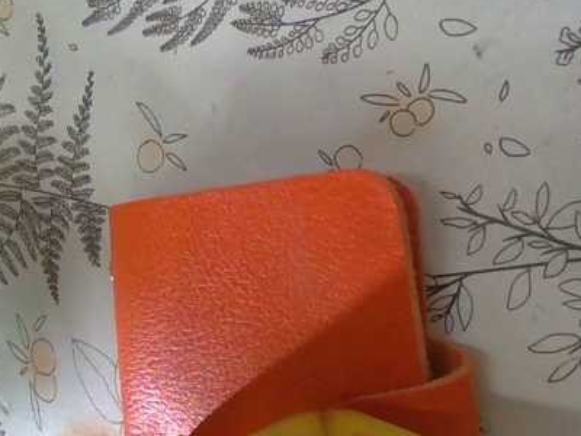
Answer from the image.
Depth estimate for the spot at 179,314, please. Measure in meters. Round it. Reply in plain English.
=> From the lens, the spot at 179,314 is about 0.11 meters away.
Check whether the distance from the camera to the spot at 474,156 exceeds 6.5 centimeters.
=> yes
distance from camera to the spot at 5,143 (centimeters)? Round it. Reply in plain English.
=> The spot at 5,143 lies at roughly 17 centimeters from the camera.
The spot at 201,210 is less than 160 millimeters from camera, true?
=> yes
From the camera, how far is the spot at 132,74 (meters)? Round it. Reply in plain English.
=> Looking through the camera, the spot at 132,74 is about 0.14 meters away.
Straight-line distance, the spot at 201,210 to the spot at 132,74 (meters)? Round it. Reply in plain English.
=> distance from the spot at 201,210 to the spot at 132,74 is roughly 0.05 meters
